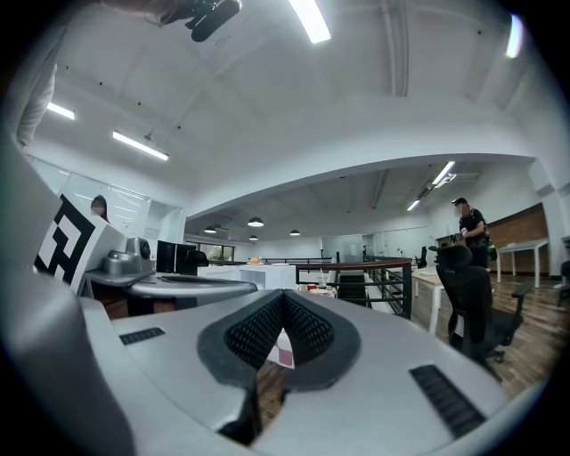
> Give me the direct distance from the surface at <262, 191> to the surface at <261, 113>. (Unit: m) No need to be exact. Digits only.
1.6
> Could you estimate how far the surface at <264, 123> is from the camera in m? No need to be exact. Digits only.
2.4
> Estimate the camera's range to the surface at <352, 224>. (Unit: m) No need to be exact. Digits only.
5.3
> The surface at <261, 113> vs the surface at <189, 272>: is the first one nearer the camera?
Nope
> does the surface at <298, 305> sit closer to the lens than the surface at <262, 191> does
Yep
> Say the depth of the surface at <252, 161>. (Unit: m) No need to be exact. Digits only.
2.4
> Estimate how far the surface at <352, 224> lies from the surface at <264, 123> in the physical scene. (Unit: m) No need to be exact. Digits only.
4.8
